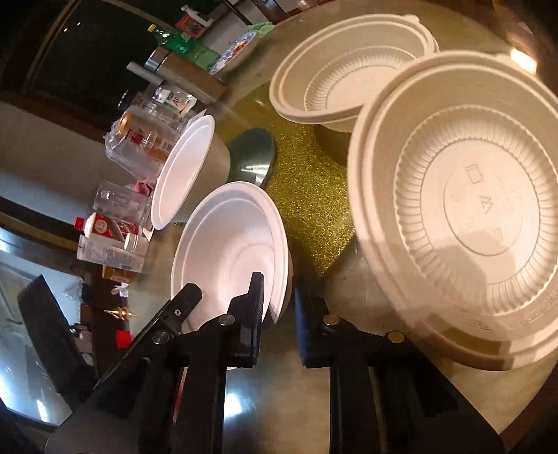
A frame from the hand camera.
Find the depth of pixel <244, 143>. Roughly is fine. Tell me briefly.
From where the picture was taken, pixel <244, 143> is about 10 in away.

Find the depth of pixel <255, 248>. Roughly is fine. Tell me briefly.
From where the picture was taken, pixel <255, 248> is about 7 in away.

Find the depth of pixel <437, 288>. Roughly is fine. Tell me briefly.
From where the picture was taken, pixel <437, 288> is about 3 in away.

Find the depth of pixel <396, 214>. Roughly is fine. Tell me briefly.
From where the picture was taken, pixel <396, 214> is about 4 in away.

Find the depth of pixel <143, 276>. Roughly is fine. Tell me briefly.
From where the picture was taken, pixel <143, 276> is about 18 in away.

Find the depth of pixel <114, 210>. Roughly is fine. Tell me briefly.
From where the picture was taken, pixel <114, 210> is about 16 in away.

